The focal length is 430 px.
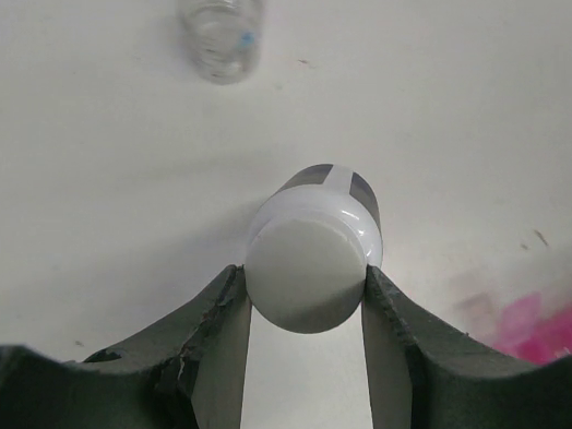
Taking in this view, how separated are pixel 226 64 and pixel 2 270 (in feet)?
0.60

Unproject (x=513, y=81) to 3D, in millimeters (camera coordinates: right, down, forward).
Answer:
(177, -104, 325)

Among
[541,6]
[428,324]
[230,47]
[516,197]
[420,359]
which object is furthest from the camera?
[541,6]

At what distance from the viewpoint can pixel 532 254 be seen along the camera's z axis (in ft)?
0.99

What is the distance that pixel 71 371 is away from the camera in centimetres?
4.1

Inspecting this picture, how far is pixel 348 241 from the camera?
130 mm

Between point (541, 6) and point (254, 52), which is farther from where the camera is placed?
point (541, 6)

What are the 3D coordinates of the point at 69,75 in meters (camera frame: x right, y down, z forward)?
(-0.142, -0.091, 0.287)

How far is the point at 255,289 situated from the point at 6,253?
20.1cm

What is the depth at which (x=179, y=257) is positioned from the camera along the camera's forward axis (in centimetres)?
27.3

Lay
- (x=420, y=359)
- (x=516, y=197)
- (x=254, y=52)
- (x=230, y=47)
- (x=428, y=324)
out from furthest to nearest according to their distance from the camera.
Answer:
(x=516, y=197) → (x=254, y=52) → (x=230, y=47) → (x=428, y=324) → (x=420, y=359)

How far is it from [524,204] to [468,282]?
0.246ft

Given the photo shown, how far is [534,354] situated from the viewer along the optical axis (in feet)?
0.87

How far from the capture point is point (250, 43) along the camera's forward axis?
265mm

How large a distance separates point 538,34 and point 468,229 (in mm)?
177

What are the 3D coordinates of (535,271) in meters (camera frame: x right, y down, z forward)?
(0.181, 0.041, 0.299)

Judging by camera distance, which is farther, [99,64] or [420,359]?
[99,64]

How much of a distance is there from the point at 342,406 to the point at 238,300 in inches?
7.66

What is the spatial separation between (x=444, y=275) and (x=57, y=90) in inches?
11.26

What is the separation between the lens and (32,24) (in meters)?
0.29

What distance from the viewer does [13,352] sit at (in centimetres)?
3.5

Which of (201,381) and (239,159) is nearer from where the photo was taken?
(201,381)

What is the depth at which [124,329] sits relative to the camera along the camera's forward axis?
0.858 ft
